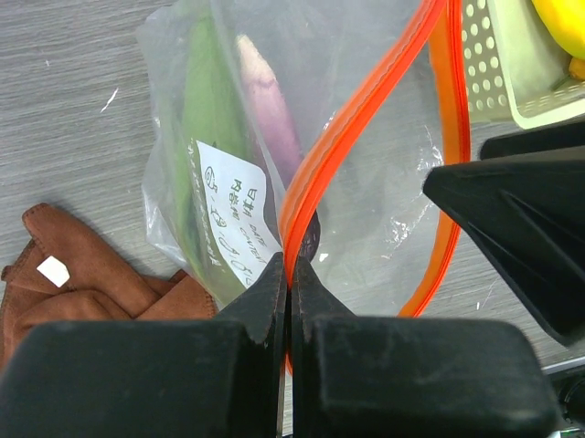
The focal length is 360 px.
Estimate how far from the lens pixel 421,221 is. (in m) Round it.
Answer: 0.37 metres
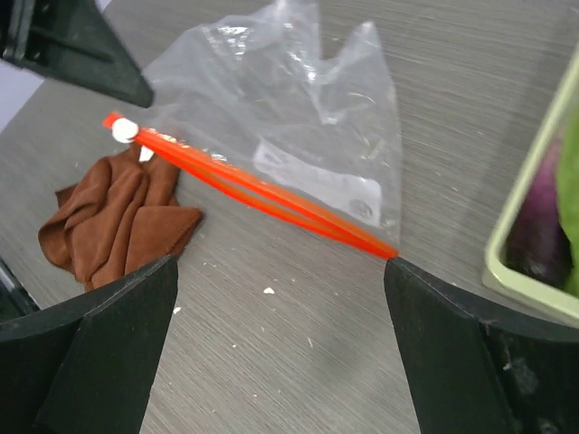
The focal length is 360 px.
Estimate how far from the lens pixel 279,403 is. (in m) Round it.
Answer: 0.32 metres
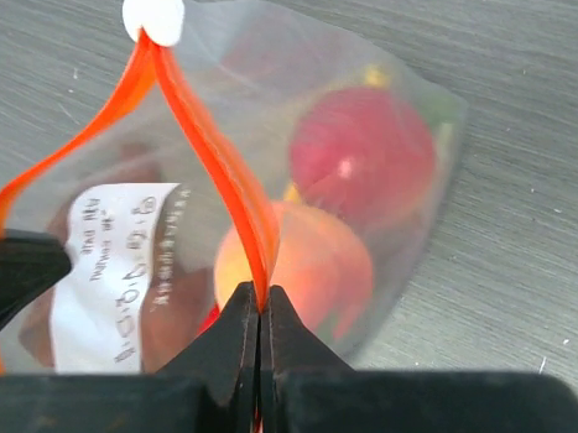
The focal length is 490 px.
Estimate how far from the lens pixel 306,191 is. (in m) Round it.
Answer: 0.39 metres
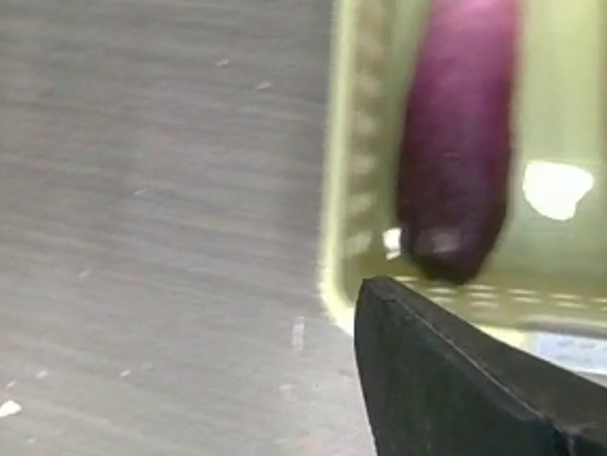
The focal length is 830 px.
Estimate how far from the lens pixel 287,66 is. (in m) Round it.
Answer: 0.37 metres
